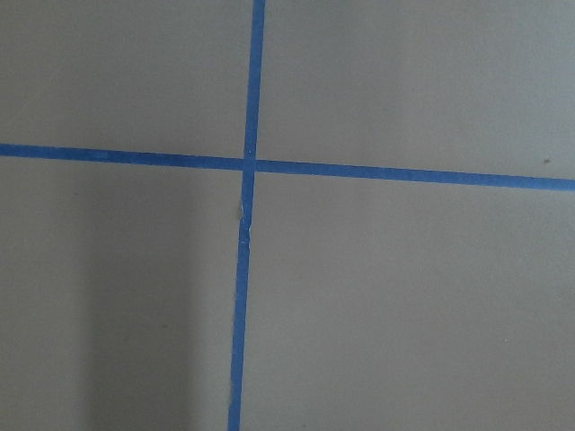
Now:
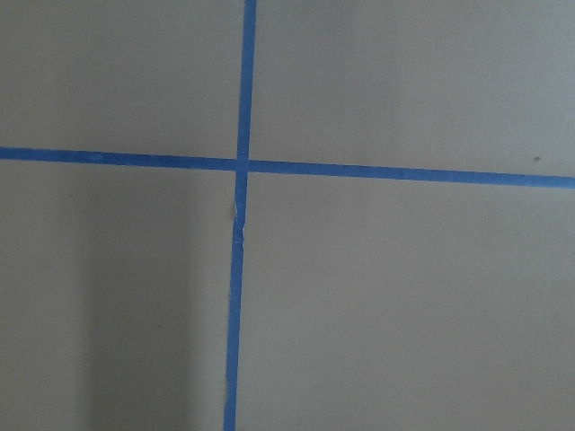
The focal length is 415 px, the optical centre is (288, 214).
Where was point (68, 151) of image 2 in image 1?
[74, 149]
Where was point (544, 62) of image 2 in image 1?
[554, 64]
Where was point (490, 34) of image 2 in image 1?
[501, 35]
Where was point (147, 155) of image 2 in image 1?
[154, 154]
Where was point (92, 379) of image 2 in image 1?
[96, 379]
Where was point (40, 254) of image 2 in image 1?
[45, 252]
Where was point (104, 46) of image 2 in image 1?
[111, 43]
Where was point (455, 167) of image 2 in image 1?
[463, 169]
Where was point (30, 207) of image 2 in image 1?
[34, 205]
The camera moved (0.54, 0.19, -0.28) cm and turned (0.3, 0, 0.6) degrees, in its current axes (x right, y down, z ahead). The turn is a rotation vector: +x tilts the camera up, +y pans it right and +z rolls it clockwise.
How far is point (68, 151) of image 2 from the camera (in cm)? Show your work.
In image 1: (74, 149)
Lens distortion: small
Without the rotation = (74, 149) rotated by (-0.3, 0, -0.6) degrees = (74, 153)
Disparity in x = 74 - 68 = 6 px, too small to triangulate
Depth by eye ≈ 34.1 cm
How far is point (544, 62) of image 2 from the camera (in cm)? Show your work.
In image 1: (554, 64)
Lens distortion: small
Without the rotation = (554, 64) rotated by (-0.3, 0, -0.6) degrees = (552, 64)
Disparity in x = 552 - 544 = 8 px, too small to triangulate
Depth by eye ≈ 36.3 cm
